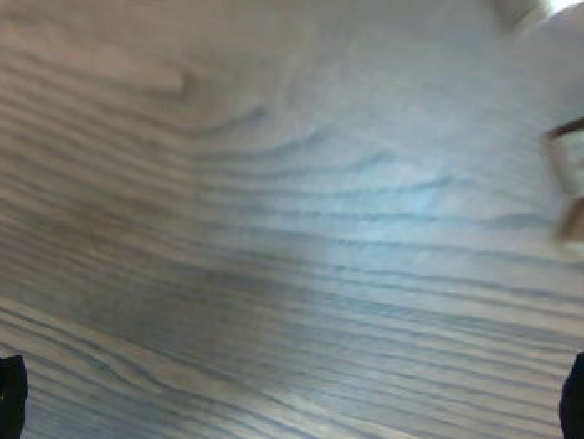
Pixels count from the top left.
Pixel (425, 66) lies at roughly 25.7 centimeters from the camera.
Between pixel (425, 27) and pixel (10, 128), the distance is 19.8 centimeters.
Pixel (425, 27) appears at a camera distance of 25.7 centimeters.
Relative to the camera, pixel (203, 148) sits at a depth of 24.7 centimeters.
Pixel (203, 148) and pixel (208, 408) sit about 11.8 centimeters from each other.
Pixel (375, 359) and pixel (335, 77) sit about 13.2 centimeters from each other.
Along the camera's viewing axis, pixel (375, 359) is 25.7 centimeters out.
